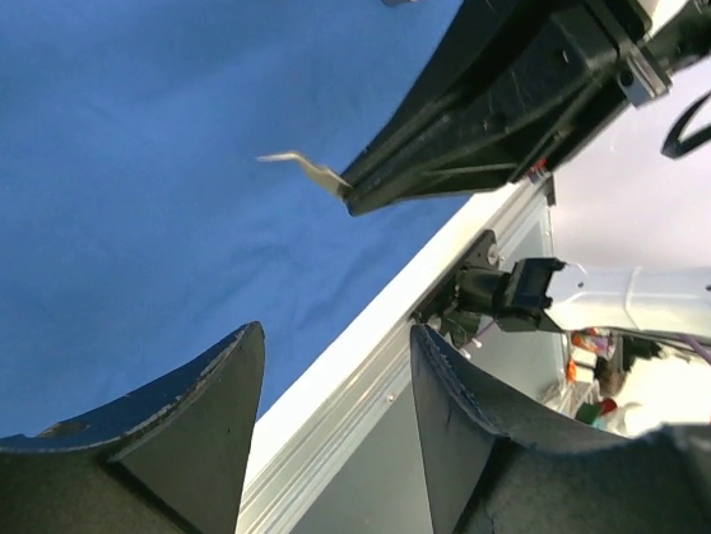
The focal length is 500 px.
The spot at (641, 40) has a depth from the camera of 16.4 centimetres.
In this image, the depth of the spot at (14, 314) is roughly 28.6 centimetres.
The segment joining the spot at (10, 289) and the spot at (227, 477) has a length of 24.7 centimetres.
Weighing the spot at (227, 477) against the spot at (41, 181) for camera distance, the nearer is the spot at (227, 477).
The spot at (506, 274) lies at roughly 62.6 centimetres from the camera.
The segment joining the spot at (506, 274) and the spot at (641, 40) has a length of 48.0 centimetres.
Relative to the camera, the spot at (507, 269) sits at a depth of 78.1 centimetres.
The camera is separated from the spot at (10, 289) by 28.3 centimetres.
